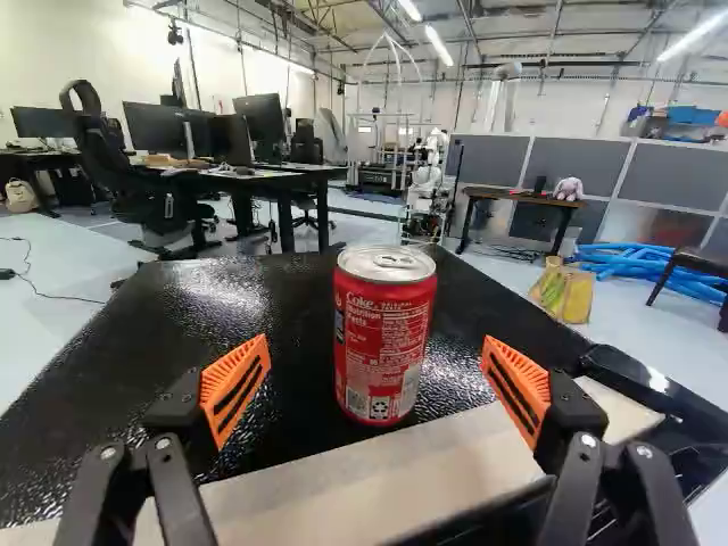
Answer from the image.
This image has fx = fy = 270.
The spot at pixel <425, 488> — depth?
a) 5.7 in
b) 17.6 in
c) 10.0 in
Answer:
a) 5.7 in
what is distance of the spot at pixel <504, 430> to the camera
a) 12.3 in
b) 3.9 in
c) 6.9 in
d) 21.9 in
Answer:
c) 6.9 in
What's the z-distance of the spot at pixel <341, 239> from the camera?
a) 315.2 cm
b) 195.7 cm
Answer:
a) 315.2 cm
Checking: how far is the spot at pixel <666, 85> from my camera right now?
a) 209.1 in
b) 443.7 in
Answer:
a) 209.1 in
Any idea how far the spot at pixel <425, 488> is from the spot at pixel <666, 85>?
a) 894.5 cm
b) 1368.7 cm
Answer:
a) 894.5 cm
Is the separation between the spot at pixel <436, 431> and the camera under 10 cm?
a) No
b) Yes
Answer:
a) No
